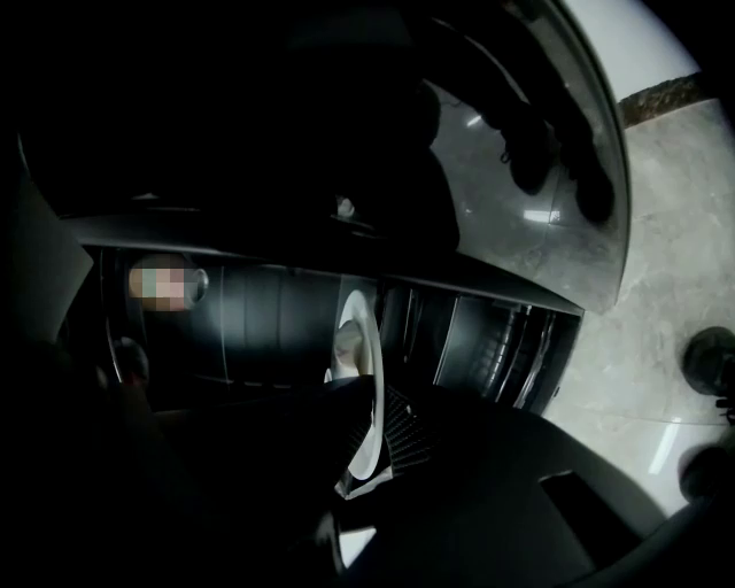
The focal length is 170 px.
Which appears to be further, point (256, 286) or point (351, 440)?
point (256, 286)

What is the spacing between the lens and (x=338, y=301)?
33.6cm

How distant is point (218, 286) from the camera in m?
0.257

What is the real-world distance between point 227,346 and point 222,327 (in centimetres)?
3.7

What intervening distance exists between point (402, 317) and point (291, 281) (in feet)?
0.804

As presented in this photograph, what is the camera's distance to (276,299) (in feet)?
0.981

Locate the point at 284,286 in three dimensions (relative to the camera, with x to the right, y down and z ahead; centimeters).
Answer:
(-17.0, -1.4, 30.2)

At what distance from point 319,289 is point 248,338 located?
16.9 cm

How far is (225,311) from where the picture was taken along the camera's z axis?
265 mm

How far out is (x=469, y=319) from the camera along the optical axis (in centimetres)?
33.4

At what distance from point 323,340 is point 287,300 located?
0.105 m

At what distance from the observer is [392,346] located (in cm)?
39.0

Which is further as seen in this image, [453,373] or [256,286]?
[453,373]

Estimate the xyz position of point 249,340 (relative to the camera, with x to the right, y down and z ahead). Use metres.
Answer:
(-0.240, 0.089, 0.284)

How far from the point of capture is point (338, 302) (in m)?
0.336

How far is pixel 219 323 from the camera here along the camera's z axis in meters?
0.261

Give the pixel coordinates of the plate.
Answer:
(365,357)
